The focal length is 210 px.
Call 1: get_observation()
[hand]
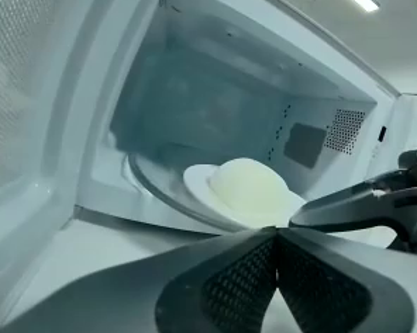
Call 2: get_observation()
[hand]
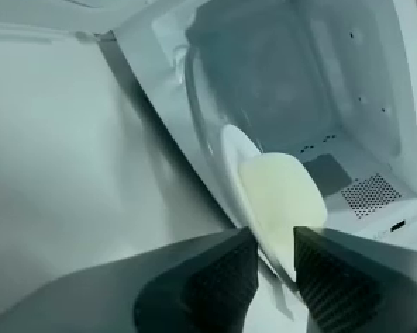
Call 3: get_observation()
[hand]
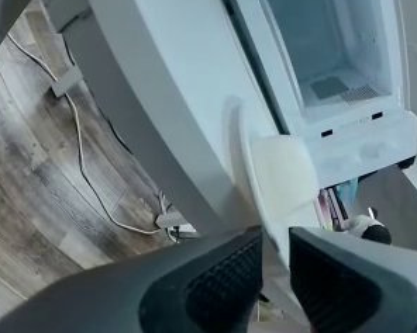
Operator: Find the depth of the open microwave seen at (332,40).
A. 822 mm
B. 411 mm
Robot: B. 411 mm
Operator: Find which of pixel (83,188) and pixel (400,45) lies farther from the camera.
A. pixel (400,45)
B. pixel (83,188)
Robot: B. pixel (83,188)
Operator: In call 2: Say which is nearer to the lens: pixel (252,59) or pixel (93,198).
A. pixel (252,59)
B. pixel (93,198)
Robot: B. pixel (93,198)
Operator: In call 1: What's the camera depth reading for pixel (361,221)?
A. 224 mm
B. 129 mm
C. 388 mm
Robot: B. 129 mm
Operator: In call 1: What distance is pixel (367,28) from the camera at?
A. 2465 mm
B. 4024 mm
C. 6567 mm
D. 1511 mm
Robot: A. 2465 mm
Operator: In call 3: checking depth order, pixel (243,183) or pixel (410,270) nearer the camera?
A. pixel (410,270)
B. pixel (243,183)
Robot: A. pixel (410,270)
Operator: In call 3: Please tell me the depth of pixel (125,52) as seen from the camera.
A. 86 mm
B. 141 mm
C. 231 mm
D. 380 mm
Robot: A. 86 mm
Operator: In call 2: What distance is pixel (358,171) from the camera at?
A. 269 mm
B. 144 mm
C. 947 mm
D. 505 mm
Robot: A. 269 mm
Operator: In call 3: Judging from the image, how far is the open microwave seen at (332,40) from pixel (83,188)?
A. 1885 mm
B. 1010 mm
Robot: B. 1010 mm
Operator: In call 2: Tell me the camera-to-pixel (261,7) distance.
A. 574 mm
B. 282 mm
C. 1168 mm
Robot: B. 282 mm
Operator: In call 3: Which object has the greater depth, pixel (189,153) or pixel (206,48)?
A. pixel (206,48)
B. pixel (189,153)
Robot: A. pixel (206,48)
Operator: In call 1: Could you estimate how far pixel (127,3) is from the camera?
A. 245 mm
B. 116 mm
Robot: B. 116 mm
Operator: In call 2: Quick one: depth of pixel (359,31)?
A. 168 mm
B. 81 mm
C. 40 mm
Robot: A. 168 mm
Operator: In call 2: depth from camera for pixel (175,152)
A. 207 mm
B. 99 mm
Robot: A. 207 mm
